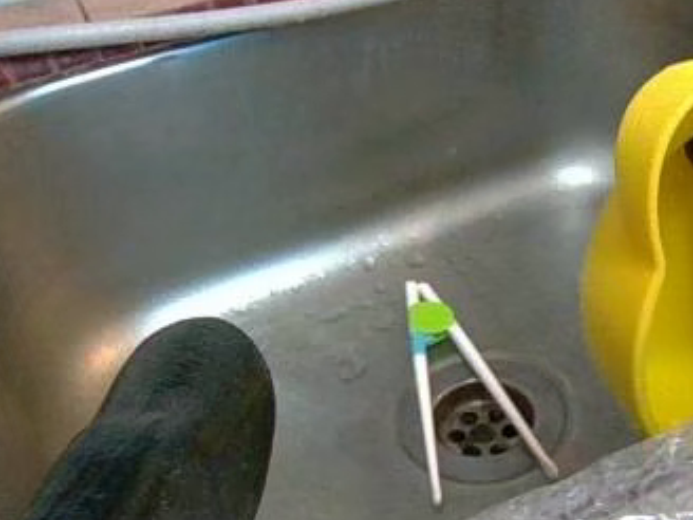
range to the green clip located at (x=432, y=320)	44.1 cm
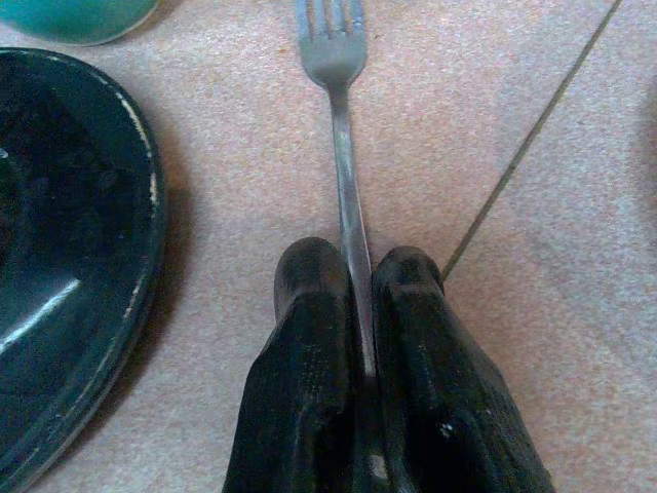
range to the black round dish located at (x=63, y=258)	11.1 cm
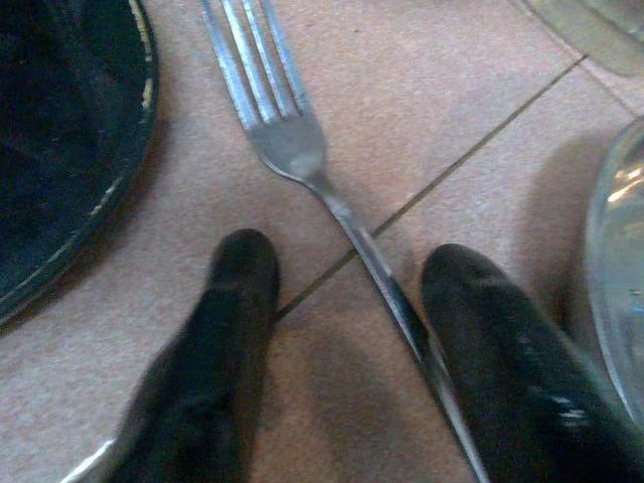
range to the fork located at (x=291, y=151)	12.4 cm
